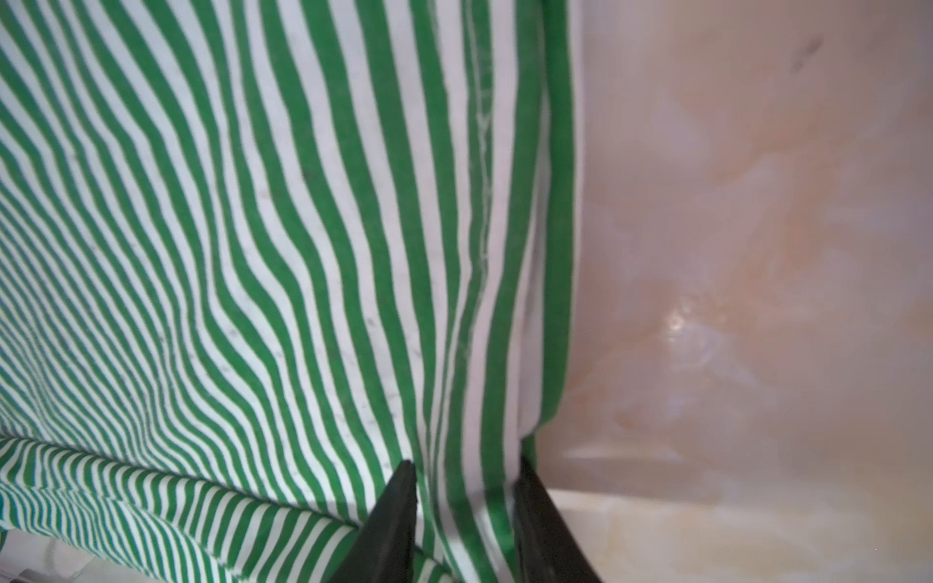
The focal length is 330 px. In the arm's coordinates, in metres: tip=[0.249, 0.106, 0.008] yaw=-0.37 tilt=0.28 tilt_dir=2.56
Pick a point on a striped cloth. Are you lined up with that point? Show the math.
Striped cloth: at (289, 180)
Where the gripper would land: (460, 476)
Gap right in the picture ≈ -0.043 m
Gap up in the picture ≈ 0.075 m
Picture right, in the arm's axes = (cos(yaw), sin(yaw)) = (cos(-0.37), sin(-0.37)) = (0.932, -0.362)
Picture up, in the arm's axes = (-sin(yaw), cos(yaw)) = (0.362, 0.932)
Move = gap right × picture right + gap up × picture up = -0.043 × (0.932, -0.362) + 0.075 × (0.362, 0.932) = (-0.013, 0.085) m
Target = tip + move = (0.249, 0.106) + (-0.013, 0.085) = (0.236, 0.191) m
Distance to move = √((-0.013)² + 0.085²) = 0.086 m
Lined up (within 0.02 m)? 0.086 ≥ 0.02, so no
